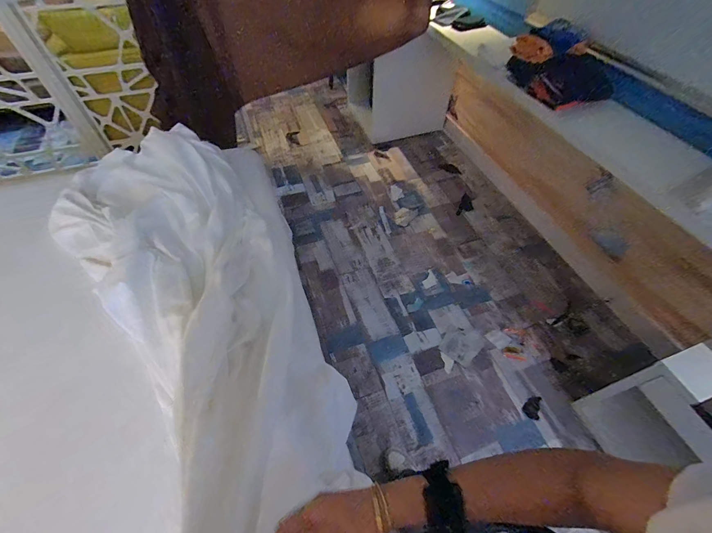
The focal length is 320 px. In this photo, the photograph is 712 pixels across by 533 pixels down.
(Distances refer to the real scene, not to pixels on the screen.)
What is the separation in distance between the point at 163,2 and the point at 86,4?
339 millimetres

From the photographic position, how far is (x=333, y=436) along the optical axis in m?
0.69

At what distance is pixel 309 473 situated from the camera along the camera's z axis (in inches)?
24.07

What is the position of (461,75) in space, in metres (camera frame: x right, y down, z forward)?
(0.597, -1.079, 1.788)

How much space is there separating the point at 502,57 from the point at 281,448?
5.543 ft

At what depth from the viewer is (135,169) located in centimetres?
116.3

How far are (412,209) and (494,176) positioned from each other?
0.78m

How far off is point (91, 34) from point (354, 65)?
1.44m

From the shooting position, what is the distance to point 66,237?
3.335 ft

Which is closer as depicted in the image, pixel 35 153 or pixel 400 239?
pixel 400 239

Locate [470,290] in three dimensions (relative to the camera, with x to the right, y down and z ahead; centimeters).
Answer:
(58.0, 11.9, 160.3)

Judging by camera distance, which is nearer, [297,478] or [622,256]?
[297,478]

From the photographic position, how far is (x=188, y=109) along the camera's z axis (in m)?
2.00

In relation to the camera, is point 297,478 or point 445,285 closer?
point 297,478

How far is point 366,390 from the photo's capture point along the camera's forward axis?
4.249 ft

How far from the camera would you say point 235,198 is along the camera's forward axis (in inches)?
44.97

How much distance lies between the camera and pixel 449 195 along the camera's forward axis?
2.11 m

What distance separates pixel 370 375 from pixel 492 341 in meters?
0.57

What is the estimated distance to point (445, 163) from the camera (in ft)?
7.62

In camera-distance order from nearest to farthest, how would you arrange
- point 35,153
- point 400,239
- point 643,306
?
point 643,306, point 400,239, point 35,153

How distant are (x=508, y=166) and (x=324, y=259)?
142.6 cm

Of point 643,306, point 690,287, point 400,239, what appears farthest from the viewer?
point 400,239

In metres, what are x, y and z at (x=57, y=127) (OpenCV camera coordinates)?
(-1.757, -0.821, 1.869)
